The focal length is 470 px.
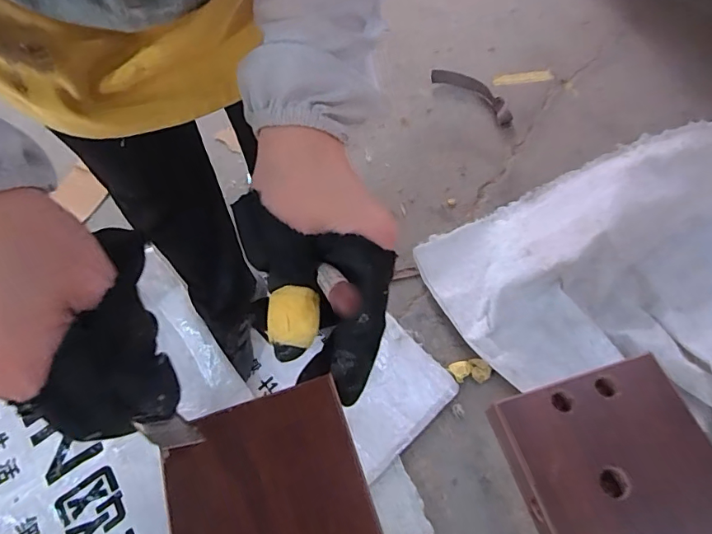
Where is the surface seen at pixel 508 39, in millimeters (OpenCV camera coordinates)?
(426, -636, 1319)

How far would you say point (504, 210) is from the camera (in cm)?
98.8

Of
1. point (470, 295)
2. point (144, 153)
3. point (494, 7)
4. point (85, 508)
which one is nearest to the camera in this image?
point (144, 153)

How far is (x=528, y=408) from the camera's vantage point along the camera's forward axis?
0.711 ft

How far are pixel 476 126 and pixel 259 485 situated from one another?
1.095 meters

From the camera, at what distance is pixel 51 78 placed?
39.1cm

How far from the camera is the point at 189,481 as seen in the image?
0.202 meters

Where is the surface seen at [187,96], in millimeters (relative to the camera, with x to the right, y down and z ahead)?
(-162, -164, 452)

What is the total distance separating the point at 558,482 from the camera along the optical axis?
20.0cm

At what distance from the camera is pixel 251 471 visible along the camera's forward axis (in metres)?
0.204

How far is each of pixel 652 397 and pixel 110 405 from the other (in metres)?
0.240

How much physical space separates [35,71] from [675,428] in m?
0.494

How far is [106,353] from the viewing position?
201mm

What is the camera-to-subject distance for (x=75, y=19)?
14.46 inches

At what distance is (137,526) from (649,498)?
2.349ft

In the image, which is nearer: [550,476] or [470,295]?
[550,476]

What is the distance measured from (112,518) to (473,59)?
127.4 cm

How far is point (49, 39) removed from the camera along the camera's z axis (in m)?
0.382

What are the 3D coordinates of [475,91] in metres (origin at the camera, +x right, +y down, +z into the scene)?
(0.303, -0.443, 1.191)

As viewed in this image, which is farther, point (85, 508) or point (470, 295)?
point (470, 295)

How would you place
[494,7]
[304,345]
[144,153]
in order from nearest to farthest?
[304,345], [144,153], [494,7]

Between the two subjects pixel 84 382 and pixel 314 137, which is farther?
pixel 314 137
